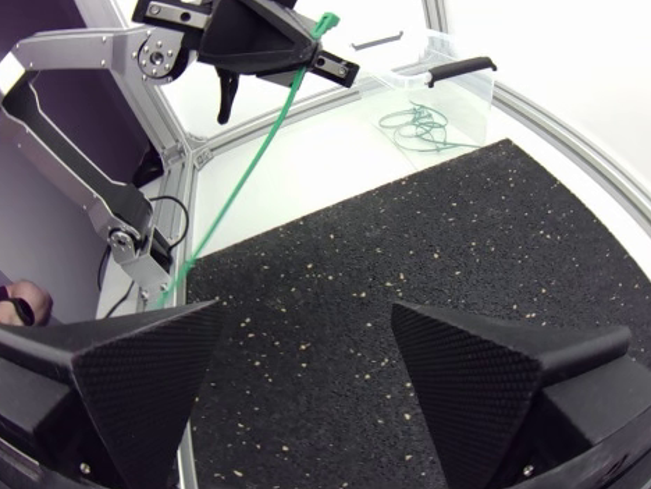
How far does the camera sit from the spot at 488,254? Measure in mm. It's roughly 347 millimetres from the lens.
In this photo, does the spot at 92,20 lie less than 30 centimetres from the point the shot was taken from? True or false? false
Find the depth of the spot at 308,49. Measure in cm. Close to 11.1 centimetres.
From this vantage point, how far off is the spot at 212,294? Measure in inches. I'd say 16.7 inches.
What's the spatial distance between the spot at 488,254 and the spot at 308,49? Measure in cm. ~32.6 centimetres
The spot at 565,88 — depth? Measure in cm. Estimated at 39.1 centimetres.
